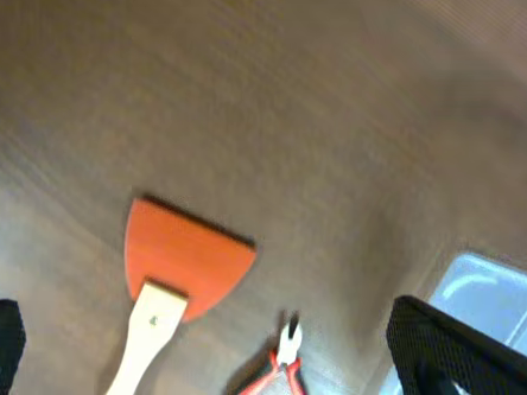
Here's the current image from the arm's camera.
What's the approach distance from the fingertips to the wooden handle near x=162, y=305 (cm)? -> 14.2 cm
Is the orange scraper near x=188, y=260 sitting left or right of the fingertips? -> left
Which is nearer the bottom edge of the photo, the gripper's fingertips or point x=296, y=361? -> point x=296, y=361
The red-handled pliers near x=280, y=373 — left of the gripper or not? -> no
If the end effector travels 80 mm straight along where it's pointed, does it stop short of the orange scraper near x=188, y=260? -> yes
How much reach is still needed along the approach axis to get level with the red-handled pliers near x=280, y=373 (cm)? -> 13.0 cm
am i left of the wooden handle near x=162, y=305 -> no
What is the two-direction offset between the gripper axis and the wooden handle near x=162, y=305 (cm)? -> left 3.4 cm, down 13.2 cm
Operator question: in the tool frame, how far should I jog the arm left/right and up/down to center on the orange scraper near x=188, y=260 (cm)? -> left 1.5 cm, down 10.4 cm
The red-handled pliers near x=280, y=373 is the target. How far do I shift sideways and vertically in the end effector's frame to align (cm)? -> right 5.6 cm, down 19.0 cm
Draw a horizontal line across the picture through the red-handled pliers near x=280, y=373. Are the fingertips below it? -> no
